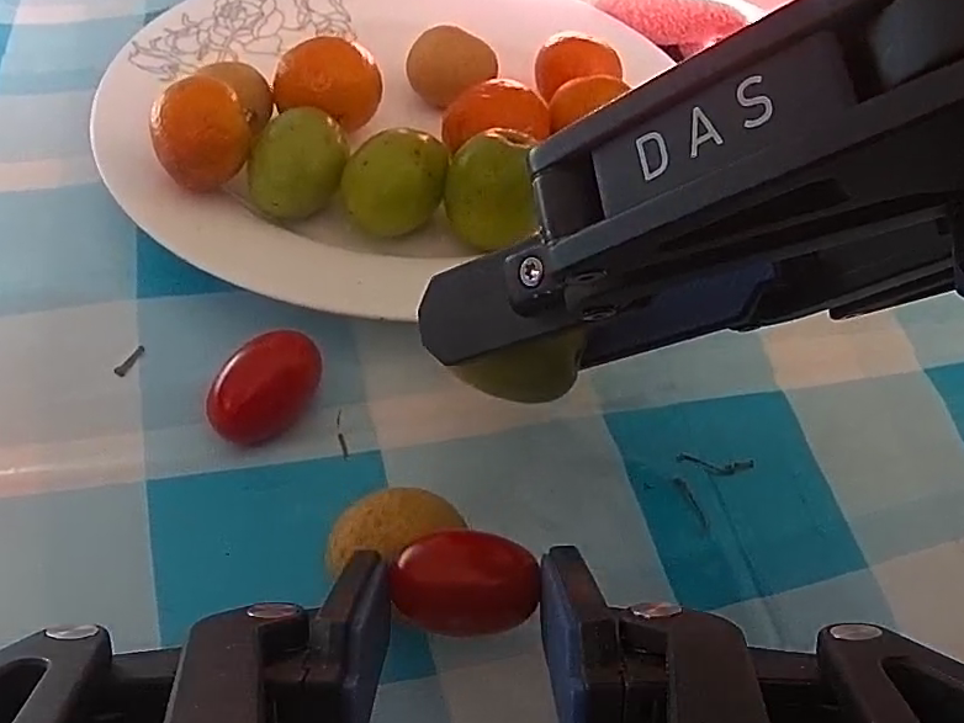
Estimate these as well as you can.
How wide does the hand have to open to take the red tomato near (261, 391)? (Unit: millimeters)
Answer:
Maybe 22 millimeters.
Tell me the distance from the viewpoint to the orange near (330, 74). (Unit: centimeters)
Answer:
It's about 27.2 centimeters away.
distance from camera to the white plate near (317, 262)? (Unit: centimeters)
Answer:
It's 24.1 centimeters away.
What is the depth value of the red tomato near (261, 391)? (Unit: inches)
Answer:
It's 8.2 inches away.
